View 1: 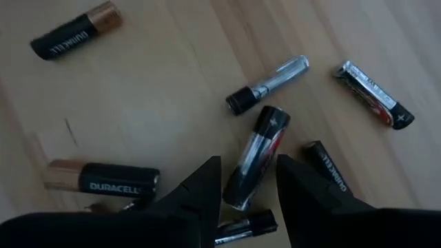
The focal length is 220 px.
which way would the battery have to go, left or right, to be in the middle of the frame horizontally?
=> left
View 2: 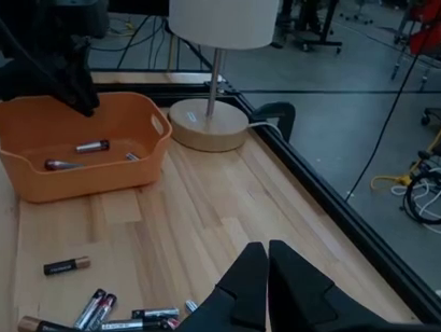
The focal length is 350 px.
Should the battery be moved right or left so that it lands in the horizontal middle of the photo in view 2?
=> right
